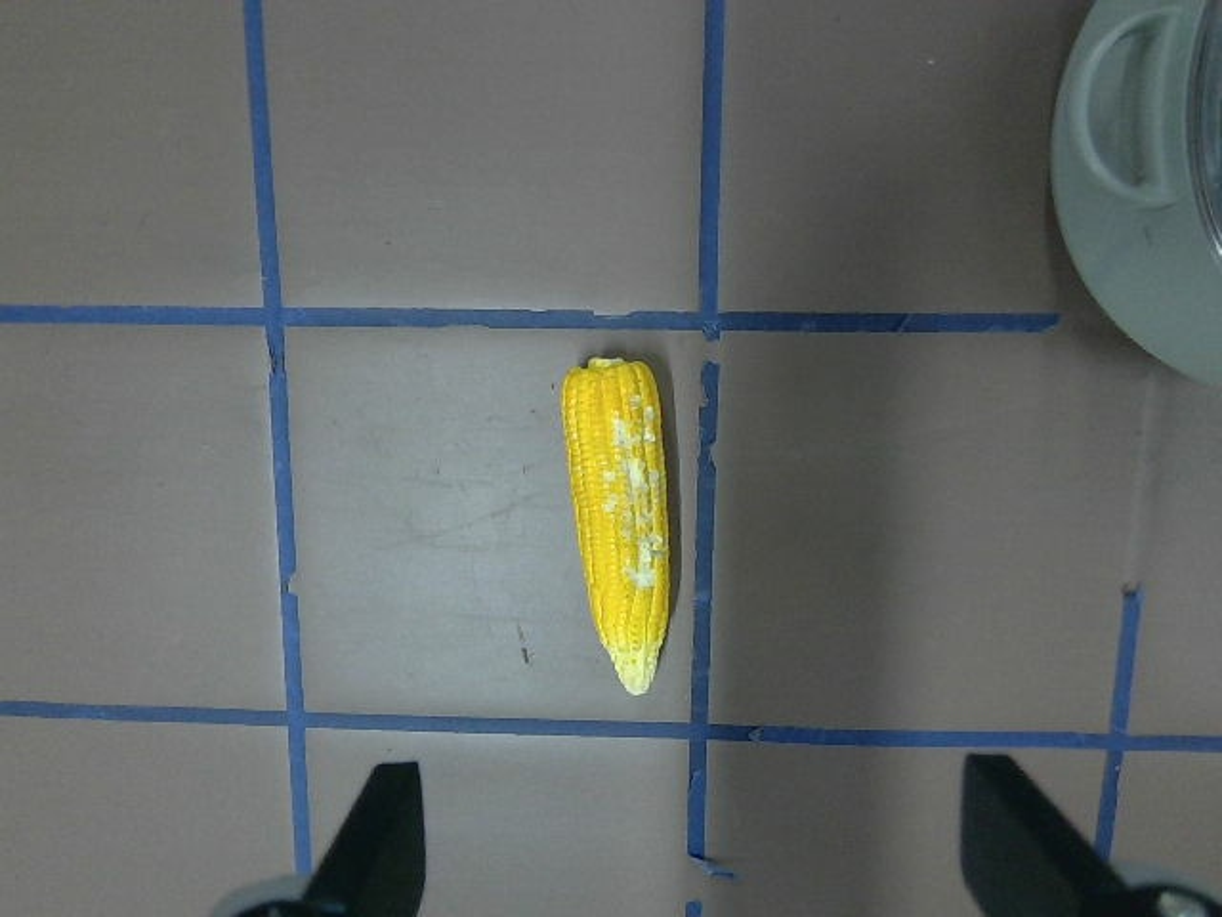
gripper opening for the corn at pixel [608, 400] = 1.9 in.
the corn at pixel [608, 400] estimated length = 7.4 in.
